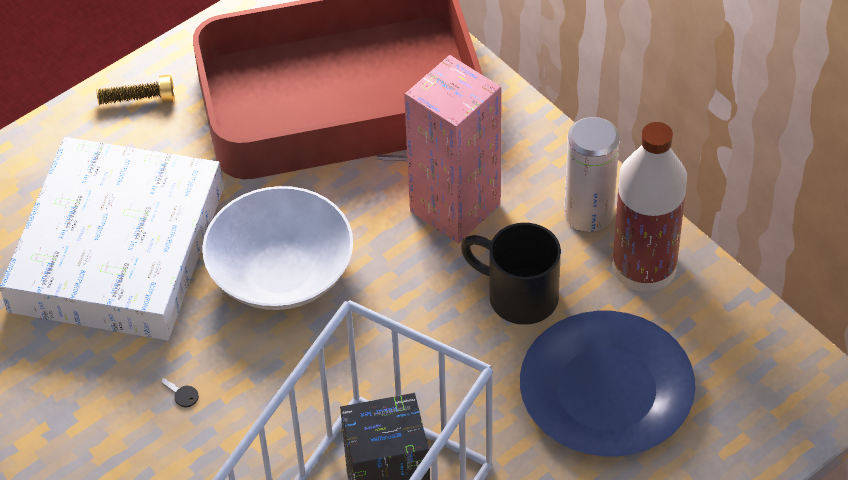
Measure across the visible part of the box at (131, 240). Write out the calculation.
Physical size ≈ 18.3 cm
Endpoints: (27, 222), (199, 252)
Size in the image = √((199 − 27)² + (252 − 222)²) = 175 px
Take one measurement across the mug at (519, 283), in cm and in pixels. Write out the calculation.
Physical size ≈ 10.3 cm
Endpoints: (504, 227), (531, 323)
Size in the image = √((531 − 504)² + (323 − 227)²) = 100 px
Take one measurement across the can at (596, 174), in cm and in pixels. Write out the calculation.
Physical size ≈ 5.3 cm
Endpoints: (566, 173), (616, 175)
Size in the image = √((616 − 566)² + (175 − 173)²) = 50 px
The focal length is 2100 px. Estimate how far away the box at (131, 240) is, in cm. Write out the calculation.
Distance from the camera = focal length × physical size ÷ size in the image = 2100 × 18.3 ÷ 175 = 219.6 cm
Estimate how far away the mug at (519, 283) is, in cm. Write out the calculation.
Distance from the camera = focal length × physical size ÷ size in the image = 2100 × 10.3 ÷ 100 = 216.3 cm
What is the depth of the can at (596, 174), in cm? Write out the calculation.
Distance from the camera = focal length × physical size ÷ size in the image = 2100 × 5.3 ÷ 50 = 222.6 cm
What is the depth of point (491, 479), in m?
2.060
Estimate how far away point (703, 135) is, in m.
2.495
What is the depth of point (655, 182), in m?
2.066
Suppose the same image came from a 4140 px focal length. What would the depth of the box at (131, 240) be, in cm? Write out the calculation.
Distance from the camera = focal length × physical size ÷ size in the image = 4140 × 18.3 ÷ 175 = 432.9 cm
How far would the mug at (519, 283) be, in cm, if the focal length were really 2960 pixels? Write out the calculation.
Distance from the camera = focal length × physical size ÷ size in the image = 2960 × 10.3 ÷ 100 = 304.9 cm
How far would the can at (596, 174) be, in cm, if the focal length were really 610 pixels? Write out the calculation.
Distance from the camera = focal length × physical size ÷ size in the image = 610 × 5.3 ÷ 50 = 64.7 cm
